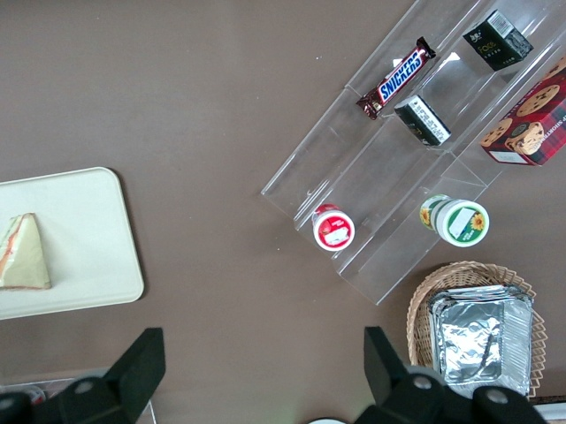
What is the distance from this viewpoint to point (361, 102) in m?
0.515

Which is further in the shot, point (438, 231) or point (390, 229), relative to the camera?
point (390, 229)

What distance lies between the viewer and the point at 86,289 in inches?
26.01

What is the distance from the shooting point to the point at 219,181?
0.616 meters

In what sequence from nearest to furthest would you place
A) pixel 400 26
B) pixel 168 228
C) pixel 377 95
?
pixel 377 95 → pixel 400 26 → pixel 168 228

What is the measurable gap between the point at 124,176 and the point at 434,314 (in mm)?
580

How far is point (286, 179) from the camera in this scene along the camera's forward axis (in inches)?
24.07

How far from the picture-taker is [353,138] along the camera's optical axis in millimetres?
597

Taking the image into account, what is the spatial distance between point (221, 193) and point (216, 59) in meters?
0.221

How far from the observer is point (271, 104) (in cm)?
58.9

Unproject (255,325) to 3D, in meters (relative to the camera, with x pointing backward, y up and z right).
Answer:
(-0.666, -0.221, -0.063)

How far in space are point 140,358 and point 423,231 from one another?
21.56 inches

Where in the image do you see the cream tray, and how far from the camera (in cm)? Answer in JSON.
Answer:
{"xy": [89, 230], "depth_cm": 63.7}

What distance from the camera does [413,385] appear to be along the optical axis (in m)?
0.099

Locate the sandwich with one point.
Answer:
(22, 253)

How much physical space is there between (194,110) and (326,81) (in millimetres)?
227

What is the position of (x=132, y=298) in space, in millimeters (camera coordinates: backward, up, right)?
(-658, -166, -292)

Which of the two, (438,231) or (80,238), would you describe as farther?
(80,238)

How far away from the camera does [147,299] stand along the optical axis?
2.173 ft
